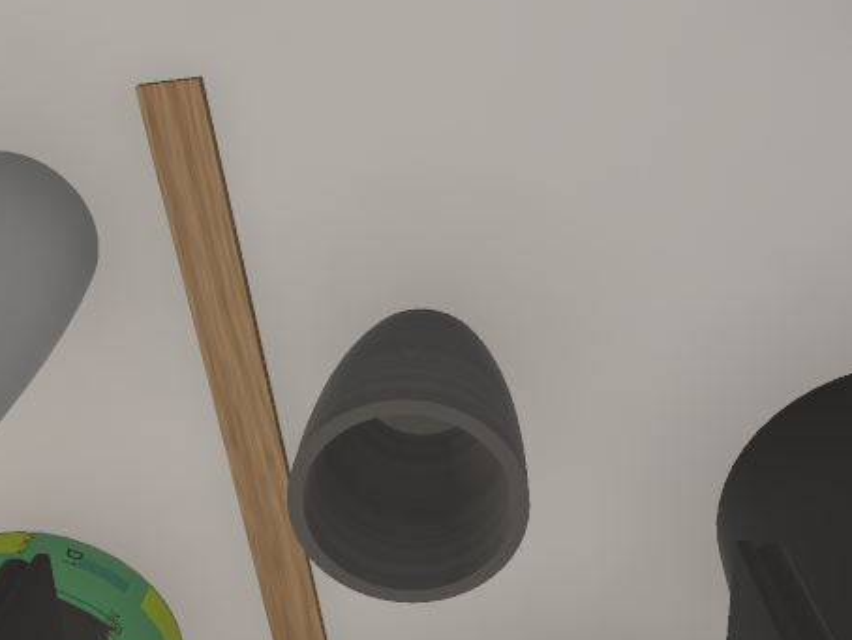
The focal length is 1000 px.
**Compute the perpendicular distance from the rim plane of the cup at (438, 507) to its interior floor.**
4.9 cm.

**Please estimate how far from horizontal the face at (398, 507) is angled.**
85°.

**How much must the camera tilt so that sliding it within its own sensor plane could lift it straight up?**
65°.

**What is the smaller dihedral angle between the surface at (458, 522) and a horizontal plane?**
87°.

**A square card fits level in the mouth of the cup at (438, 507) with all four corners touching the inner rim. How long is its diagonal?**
3.9 cm.

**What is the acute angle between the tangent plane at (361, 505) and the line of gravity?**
4°.

